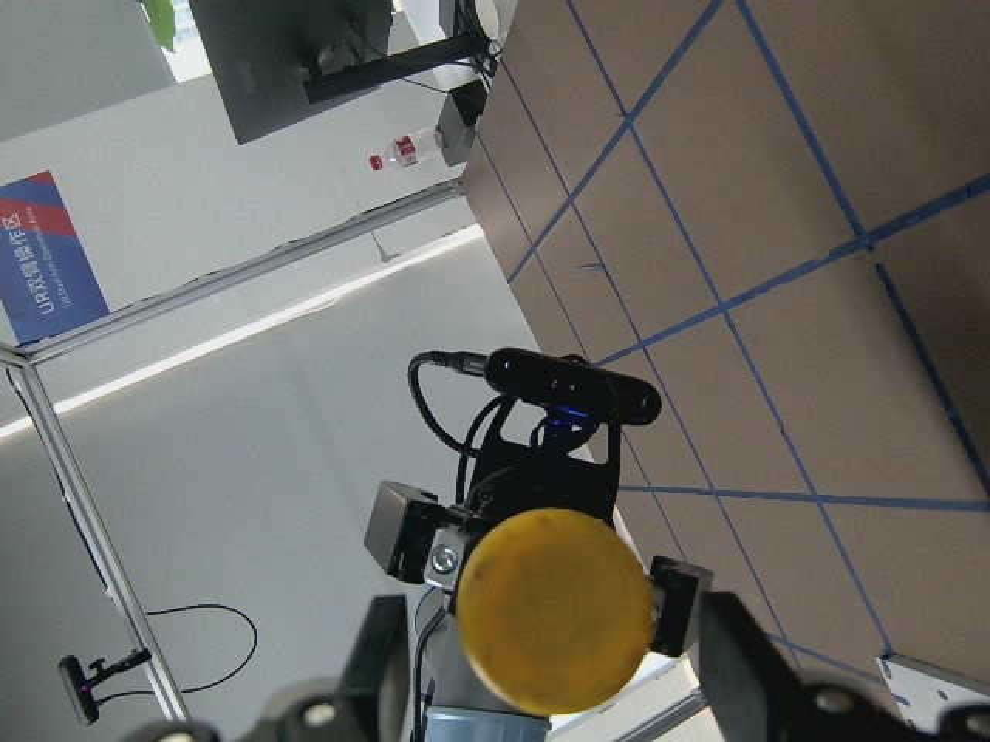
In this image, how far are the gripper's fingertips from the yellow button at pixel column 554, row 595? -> 0.014 m
